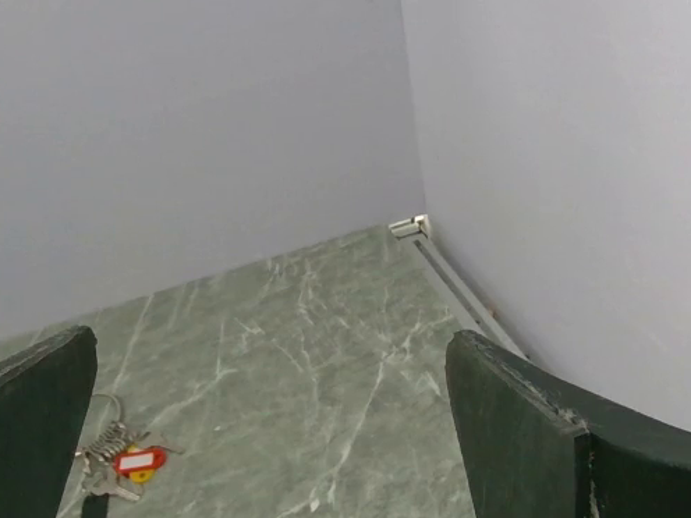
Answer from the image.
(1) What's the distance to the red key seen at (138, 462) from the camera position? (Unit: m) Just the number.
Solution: 0.541
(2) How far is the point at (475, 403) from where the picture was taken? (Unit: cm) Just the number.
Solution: 12.6
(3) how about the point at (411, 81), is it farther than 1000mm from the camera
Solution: no
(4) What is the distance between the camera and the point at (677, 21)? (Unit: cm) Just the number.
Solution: 32.0
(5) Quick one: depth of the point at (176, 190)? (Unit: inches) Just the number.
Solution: 28.5
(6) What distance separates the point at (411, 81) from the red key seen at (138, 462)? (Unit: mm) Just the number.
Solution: 521
